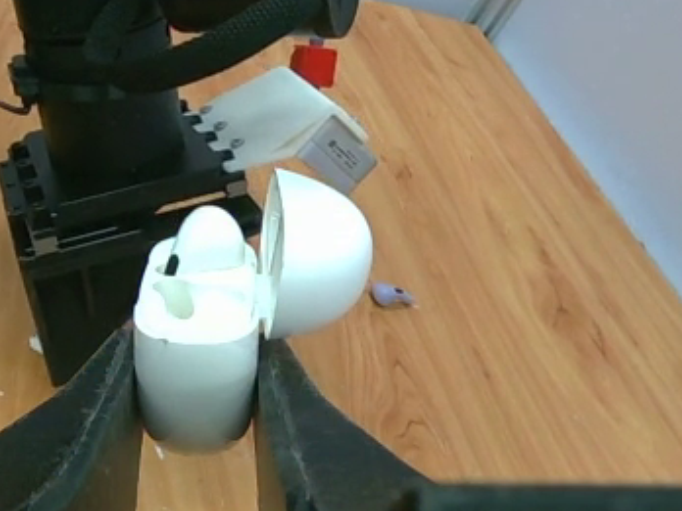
(1) If you stretched a string from the point at (543, 304) straight to the point at (155, 175), how long would it be? A rough figure will do. Reply in plain English.
Solution: Somewhere around 378 mm.
(2) If you stretched a string from the point at (140, 275) straight to the point at (108, 157), how long would it be? A rough figure will do. Reply in plain English.
Solution: Somewhere around 59 mm.
(3) If you stretched a string from the point at (347, 98) straight to the point at (477, 14), how long would it be? A rough figure will do. Reply in plain English.
Solution: Somewhere around 348 mm.
(4) Camera distance of the point at (108, 157)? A rough figure will do. Reply in plain English.
Solution: Somewhere near 284 mm.
(5) The point at (347, 98) or the point at (155, 175): which one is nearer the camera? Reply in plain English.
Solution: It looks like the point at (155, 175) is nearer.
